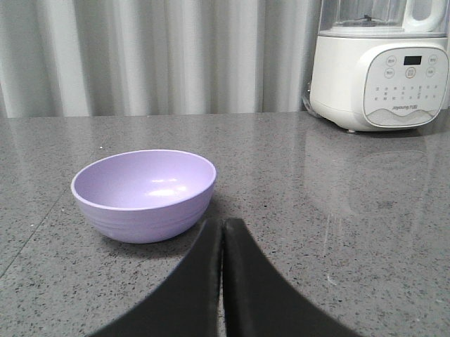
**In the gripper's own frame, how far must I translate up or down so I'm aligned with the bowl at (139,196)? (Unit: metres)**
The up/down offset of the bowl at (139,196) from the tool axis, in gripper coordinates, is 0.105m down.

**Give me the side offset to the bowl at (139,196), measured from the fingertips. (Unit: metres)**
Measured left/right from the fingertips, the bowl at (139,196) sits 0.090m to the left.

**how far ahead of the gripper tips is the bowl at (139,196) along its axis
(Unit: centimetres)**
Along the gripper's pointing direction, the bowl at (139,196) lies ahead of the fingertips by 23.6cm.

